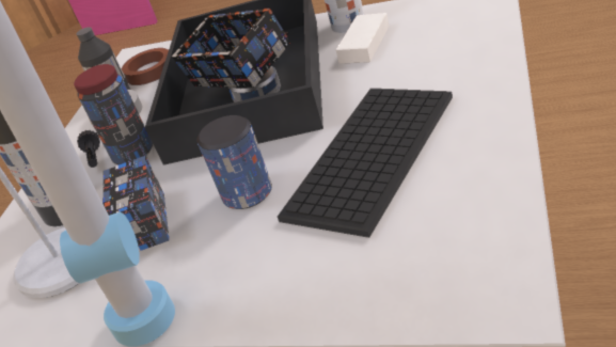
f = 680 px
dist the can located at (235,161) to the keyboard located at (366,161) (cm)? About 17.7 centimeters.
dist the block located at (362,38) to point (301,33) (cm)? About 17.7 centimeters.
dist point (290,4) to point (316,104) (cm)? About 37.2 centimeters.
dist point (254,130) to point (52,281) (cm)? About 36.5 centimeters.
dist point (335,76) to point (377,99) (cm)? About 14.6 centimeters.
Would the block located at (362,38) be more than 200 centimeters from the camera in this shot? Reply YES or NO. NO.
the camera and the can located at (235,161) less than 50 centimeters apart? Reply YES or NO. NO.
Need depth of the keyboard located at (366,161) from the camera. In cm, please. About 91.8 centimeters.
